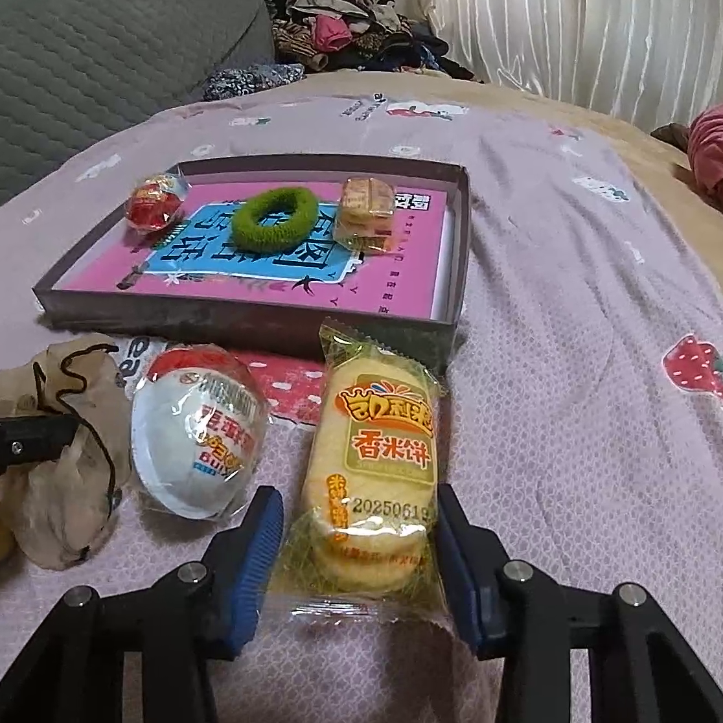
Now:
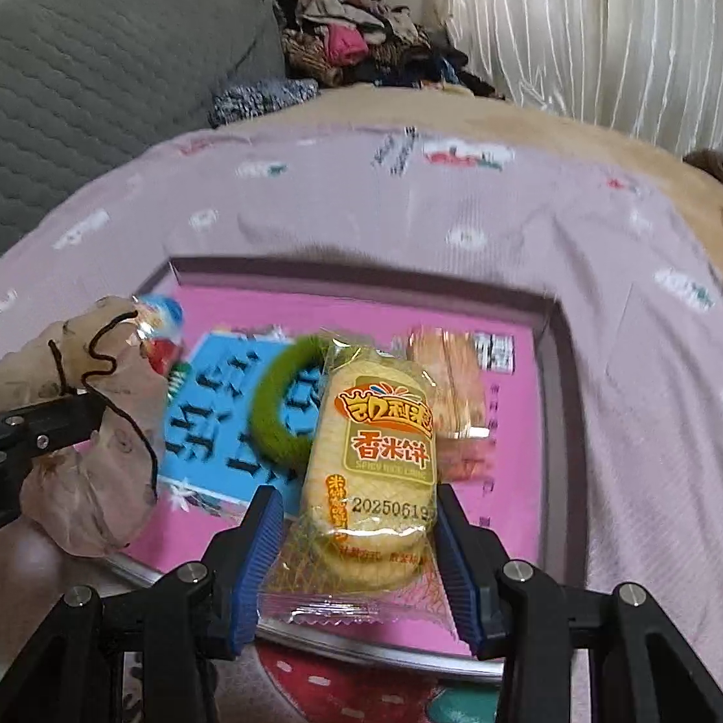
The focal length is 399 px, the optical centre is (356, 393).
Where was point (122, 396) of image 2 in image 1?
moved
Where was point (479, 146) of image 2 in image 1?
[436, 106]
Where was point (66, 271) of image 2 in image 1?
[86, 191]
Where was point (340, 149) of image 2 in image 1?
[316, 108]
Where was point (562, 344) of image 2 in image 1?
[464, 194]
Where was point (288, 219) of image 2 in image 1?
[269, 145]
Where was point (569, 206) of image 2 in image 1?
[503, 138]
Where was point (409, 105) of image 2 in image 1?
[383, 82]
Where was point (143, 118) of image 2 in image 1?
[146, 93]
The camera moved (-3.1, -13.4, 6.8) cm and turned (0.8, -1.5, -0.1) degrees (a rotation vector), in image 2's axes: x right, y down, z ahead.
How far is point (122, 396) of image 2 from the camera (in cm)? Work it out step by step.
Match in image 1: it moved, so can't triangulate
Depth by eye: about 13.1 cm
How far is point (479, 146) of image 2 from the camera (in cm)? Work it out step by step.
Match in image 1: (436, 106)
Lens distortion: too large to triangulate
Depth by eye: about 53.7 cm
